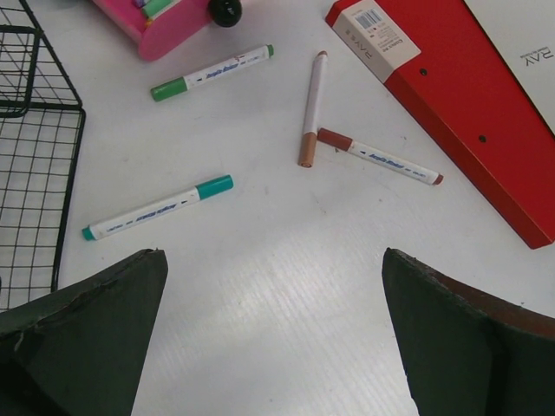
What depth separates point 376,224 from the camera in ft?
1.10

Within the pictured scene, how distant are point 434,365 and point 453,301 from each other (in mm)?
21

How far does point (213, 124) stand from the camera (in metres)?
0.34

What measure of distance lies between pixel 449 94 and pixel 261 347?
29.5 centimetres

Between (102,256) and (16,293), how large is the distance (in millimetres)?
64

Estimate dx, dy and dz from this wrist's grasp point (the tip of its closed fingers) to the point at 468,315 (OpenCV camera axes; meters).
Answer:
(0.044, 0.004, -0.067)

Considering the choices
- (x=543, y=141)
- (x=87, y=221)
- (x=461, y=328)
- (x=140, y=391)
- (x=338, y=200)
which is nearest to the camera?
(x=461, y=328)

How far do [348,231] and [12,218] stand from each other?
0.27m

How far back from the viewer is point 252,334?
29.1 cm

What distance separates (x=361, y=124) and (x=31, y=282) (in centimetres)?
30.8

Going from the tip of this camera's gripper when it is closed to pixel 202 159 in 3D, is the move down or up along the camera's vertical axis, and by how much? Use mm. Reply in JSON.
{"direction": "up", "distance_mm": 61}

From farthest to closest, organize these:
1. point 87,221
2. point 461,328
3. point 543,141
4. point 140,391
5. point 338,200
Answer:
1. point 543,141
2. point 338,200
3. point 87,221
4. point 140,391
5. point 461,328

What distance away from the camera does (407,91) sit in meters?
0.37

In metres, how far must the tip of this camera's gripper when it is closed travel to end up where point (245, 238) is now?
0.16

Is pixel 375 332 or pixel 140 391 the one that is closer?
pixel 140 391

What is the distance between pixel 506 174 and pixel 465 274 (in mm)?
103

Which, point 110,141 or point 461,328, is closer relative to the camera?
point 461,328

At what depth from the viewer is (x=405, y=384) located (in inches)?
11.75

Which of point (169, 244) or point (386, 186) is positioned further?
point (386, 186)

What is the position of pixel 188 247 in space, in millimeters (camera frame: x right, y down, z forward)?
(-71, 32, 302)

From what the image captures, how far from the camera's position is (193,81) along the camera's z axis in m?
0.34

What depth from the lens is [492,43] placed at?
0.41 m

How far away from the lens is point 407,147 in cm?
36.4

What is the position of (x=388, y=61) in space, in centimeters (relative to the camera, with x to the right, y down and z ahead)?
(10.7, -14.2, 36.6)

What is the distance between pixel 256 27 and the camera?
37.6cm

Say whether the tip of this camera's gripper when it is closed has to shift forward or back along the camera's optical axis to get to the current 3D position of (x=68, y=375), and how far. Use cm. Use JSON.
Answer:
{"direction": "back", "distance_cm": 6.7}

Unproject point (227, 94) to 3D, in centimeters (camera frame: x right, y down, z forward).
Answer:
(-4.6, -10.5, 34.9)
